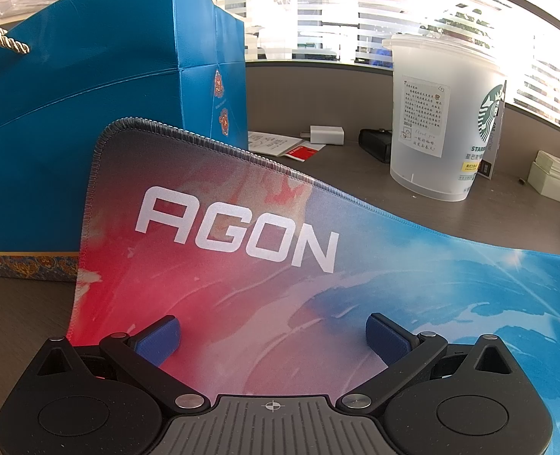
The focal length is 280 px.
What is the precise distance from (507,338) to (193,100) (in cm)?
24.3

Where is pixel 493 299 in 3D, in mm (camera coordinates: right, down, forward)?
(160, 50, 166)

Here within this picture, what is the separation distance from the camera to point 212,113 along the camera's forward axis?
0.206 meters

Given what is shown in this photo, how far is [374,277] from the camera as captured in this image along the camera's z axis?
186mm

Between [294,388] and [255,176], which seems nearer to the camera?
[294,388]

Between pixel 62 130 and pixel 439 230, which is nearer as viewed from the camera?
pixel 62 130

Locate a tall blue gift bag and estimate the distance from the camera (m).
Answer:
(83, 119), 0.112 m

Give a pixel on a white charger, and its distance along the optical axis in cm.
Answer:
(327, 135), 42.3 cm

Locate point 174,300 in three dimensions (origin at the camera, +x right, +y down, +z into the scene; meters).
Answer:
(-0.063, 0.043, 0.159)

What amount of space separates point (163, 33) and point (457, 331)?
0.739 feet

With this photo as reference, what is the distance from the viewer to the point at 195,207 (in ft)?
0.470

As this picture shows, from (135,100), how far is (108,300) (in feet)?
0.370

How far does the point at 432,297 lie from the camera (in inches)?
6.73

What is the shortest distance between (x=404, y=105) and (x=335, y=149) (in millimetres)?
152

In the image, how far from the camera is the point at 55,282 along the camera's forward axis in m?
0.180

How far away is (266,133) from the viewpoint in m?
0.472

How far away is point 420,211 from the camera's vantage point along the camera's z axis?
27.4 cm

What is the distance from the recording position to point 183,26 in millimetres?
106

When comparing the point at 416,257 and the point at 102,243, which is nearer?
the point at 102,243
